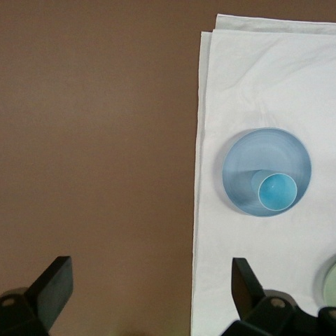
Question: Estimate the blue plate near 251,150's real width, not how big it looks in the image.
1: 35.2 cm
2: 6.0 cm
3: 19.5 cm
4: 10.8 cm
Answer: 3

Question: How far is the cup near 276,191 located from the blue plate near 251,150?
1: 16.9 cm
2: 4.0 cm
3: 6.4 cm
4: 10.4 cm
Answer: 4

